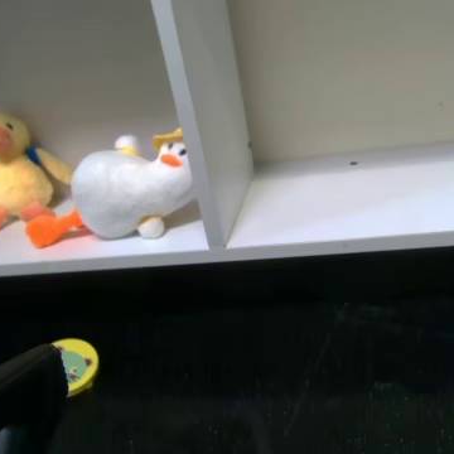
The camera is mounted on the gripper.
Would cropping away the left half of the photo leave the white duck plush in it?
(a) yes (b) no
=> b
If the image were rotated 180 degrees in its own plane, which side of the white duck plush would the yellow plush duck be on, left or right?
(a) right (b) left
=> a
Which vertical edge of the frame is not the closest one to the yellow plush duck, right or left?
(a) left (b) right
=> b
